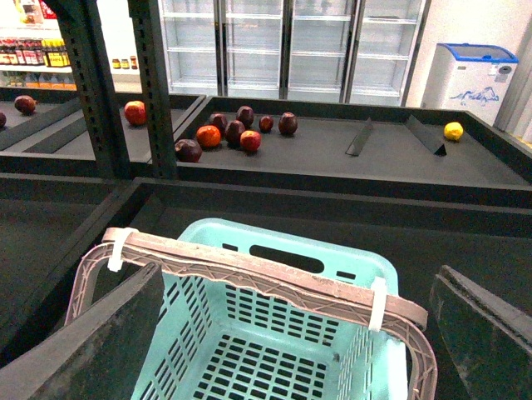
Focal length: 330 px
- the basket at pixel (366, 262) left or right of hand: right
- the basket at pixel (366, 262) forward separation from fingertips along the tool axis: 246 mm
